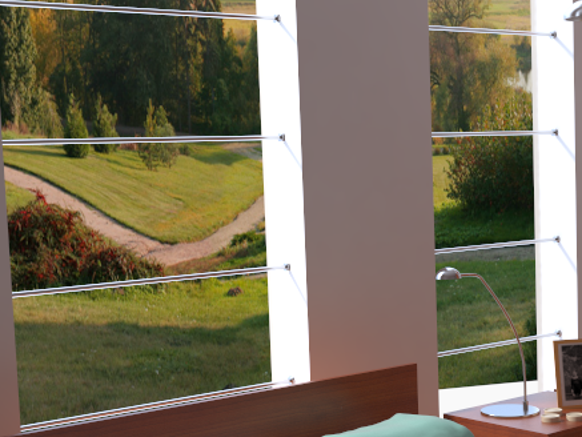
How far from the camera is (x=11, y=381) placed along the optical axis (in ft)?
9.31

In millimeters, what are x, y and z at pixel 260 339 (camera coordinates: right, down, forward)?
(-147, 579, 5644)

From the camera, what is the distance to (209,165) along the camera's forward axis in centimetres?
552

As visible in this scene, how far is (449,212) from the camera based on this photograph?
5.97 m

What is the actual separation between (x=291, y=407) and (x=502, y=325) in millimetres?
3222

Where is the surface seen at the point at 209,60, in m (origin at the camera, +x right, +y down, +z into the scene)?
(-0.37, -0.72, 5.51)

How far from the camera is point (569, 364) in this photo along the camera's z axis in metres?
3.25

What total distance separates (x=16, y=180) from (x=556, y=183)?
2.29 m

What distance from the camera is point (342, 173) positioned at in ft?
11.3

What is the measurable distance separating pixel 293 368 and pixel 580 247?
4.08 ft

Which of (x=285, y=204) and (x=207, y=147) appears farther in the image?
(x=207, y=147)

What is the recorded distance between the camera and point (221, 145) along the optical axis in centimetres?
554

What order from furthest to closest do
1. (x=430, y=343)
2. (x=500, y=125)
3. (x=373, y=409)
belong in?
(x=500, y=125), (x=430, y=343), (x=373, y=409)

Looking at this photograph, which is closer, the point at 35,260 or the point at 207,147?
the point at 35,260

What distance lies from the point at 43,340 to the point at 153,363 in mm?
539

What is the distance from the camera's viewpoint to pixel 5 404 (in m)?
2.83

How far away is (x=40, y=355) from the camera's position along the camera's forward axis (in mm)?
5137

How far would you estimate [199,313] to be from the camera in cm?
551

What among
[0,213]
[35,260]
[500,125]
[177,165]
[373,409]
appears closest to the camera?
[0,213]

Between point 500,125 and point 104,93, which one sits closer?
point 104,93

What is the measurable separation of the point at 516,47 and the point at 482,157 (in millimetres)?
584

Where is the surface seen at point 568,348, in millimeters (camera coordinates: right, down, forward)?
(771, 361, 3257)

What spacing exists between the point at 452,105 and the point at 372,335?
265 centimetres
